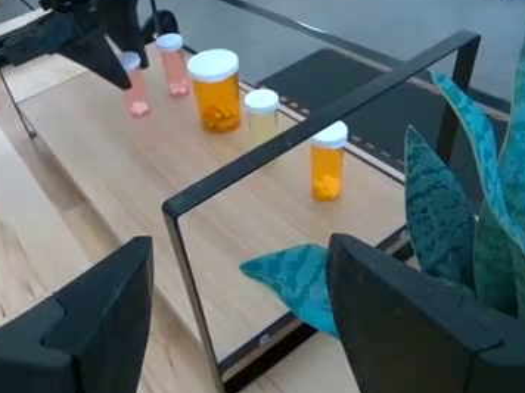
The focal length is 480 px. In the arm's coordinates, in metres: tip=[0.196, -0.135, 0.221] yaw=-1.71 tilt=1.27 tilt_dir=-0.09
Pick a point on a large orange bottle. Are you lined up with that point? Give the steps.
Large orange bottle: at (214, 93)
Going straight down, the gripper lands: below the image
Gap right in the image ≈ -0.016 m
Gap up in the image ≈ 0.299 m
Image right, in the arm's axes = (cos(yaw), sin(yaw)) = (cos(-1.71), sin(-1.71)) = (-0.139, -0.990)
Image up, in the arm's axes = (-sin(yaw), cos(yaw)) = (0.990, -0.139)
Move = gap right × image right + gap up × image up = -0.016 × (-0.139, -0.990) + 0.299 × (0.990, -0.139) = (0.298, -0.026) m
Target = tip + move = (0.196, -0.135) + (0.298, -0.026) = (0.494, -0.161) m
Distance to move = √(0.298² + (-0.026)²) = 0.299 m
Lined up (within 0.02 m)? 0.299 ≥ 0.02, so no
